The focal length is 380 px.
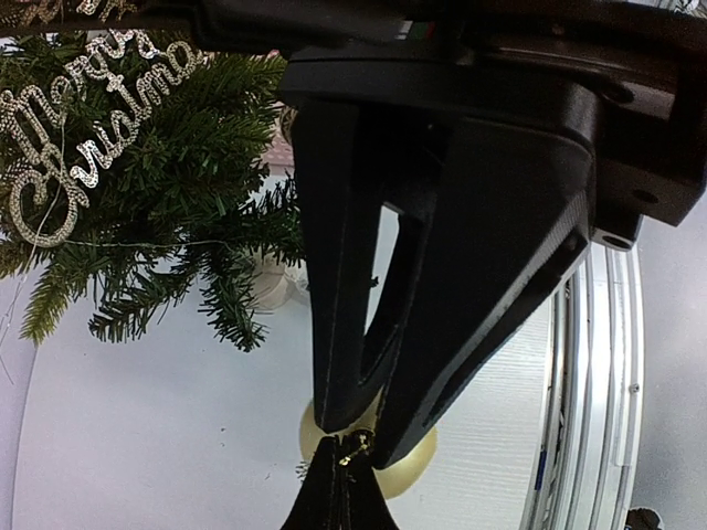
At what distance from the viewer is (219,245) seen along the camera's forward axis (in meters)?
0.239

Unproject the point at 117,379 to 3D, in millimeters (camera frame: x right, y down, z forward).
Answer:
(-296, 158, 416)

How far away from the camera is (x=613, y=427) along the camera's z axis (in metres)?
0.301

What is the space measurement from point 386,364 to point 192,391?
36.7 centimetres

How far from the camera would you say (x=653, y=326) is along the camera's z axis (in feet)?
1.090

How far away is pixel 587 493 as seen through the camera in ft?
0.926

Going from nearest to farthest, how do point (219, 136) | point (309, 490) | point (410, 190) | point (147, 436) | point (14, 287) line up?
point (309, 490) < point (410, 190) < point (219, 136) < point (147, 436) < point (14, 287)

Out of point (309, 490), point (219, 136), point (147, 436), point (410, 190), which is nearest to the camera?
point (309, 490)

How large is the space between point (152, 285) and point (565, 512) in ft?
1.400

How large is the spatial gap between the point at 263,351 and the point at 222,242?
0.205 m

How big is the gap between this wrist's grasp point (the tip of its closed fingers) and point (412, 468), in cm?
3.9

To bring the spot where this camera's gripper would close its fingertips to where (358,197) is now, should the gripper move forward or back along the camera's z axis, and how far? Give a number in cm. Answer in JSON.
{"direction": "back", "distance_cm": 1.7}

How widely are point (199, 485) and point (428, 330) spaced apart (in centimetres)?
41.8

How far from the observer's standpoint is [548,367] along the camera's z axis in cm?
35.0

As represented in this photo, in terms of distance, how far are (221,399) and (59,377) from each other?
0.287m

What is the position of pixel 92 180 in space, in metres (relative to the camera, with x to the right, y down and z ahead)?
(-0.099, -0.031, 0.124)

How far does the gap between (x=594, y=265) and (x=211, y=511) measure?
0.521 m

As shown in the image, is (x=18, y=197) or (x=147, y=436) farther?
(x=147, y=436)

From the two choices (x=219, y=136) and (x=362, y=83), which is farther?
(x=219, y=136)

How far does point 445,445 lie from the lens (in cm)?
33.8

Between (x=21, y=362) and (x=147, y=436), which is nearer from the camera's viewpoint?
(x=147, y=436)

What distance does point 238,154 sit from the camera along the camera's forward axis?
154mm

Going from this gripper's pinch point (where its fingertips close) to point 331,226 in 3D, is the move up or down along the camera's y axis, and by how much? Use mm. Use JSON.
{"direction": "up", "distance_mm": 59}

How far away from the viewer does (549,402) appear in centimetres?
33.6

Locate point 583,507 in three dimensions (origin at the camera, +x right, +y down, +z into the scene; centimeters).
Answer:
(25.0, 25.8, 27.7)

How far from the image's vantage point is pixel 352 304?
0.084 m

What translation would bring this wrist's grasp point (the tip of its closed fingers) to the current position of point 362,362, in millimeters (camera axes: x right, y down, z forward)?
(6, -24, 10)
